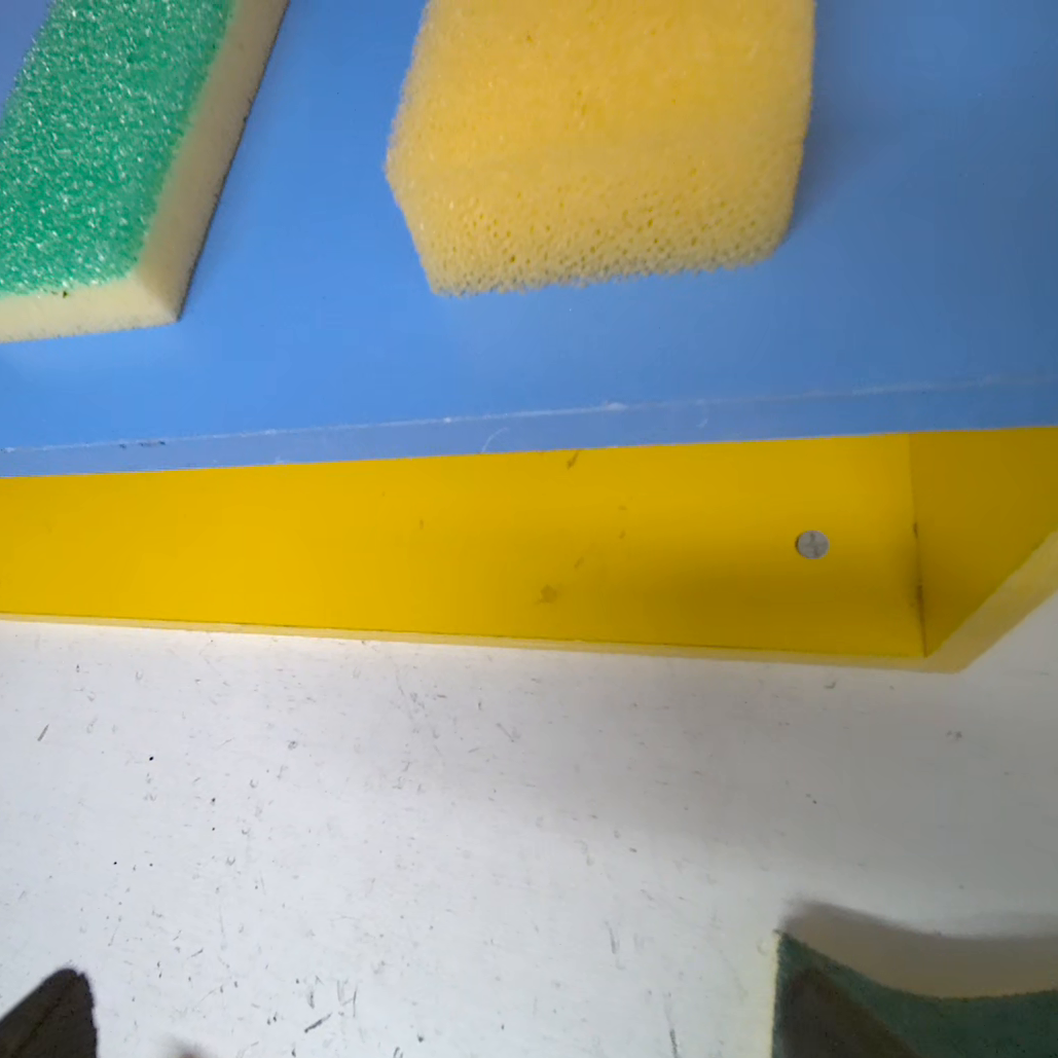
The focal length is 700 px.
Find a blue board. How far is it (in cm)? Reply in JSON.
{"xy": [972, 289], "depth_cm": 11.0}
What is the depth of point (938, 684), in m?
0.218
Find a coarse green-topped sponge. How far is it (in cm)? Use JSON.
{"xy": [67, 250], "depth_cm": 16.4}
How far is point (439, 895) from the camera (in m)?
0.247
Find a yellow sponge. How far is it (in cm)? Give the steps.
Location: (595, 151)
Endpoints: (390, 147), (802, 147)
Size in pixels = 802 - 390 = 412 px
Physical size ~ 6.9 cm
Distance from the camera = focal length * physical size / size in pixels = 700 * 6.9 / 412 = 11.7 cm
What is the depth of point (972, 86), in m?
0.122
